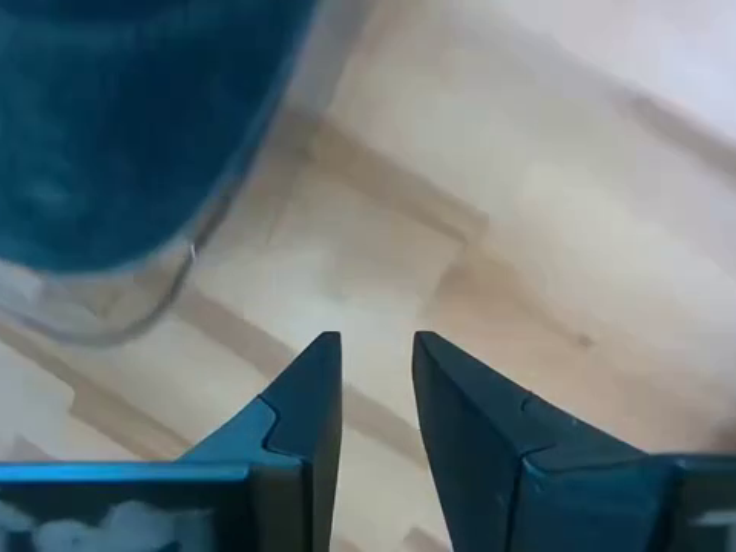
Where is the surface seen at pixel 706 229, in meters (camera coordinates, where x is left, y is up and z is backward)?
(-0.145, 0.020, -0.219)

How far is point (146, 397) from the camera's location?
0.864 ft

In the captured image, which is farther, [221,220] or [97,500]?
[221,220]

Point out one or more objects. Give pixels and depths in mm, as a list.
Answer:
- blue hat [97,124]: 234 mm

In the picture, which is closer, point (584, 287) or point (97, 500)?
point (97, 500)

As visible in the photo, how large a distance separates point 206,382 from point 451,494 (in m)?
0.202

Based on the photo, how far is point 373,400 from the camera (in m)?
0.249

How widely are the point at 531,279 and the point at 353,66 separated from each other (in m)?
0.128

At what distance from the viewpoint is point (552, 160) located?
0.733ft

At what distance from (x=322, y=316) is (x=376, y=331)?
2.8cm

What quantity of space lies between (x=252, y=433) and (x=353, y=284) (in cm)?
18.0

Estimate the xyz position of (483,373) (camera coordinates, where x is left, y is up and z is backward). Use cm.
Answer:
(-1.9, -1.6, -8.5)

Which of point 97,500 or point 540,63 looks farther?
point 540,63

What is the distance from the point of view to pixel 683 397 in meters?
0.229

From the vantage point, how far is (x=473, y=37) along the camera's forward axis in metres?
0.221

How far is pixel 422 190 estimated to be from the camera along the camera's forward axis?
0.232 m

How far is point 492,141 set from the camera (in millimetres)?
225

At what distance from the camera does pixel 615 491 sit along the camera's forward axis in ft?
0.145
